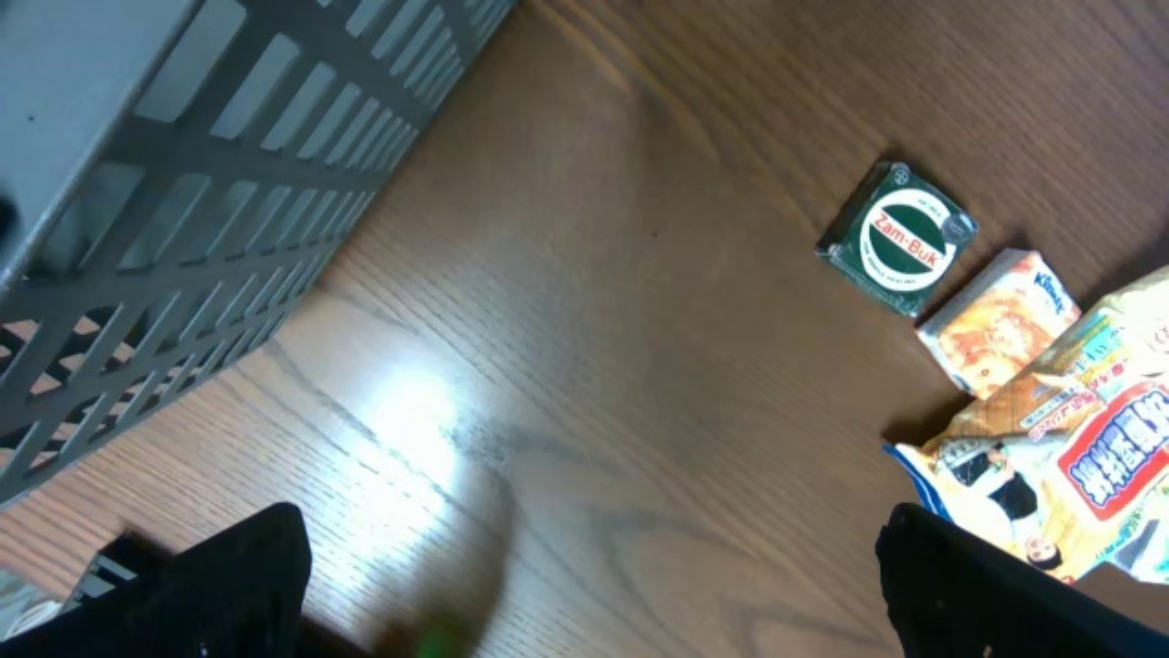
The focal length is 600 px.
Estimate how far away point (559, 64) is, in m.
0.329
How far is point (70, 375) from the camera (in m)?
0.140
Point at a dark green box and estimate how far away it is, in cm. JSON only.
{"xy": [895, 240], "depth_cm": 32.7}
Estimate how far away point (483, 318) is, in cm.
34.7
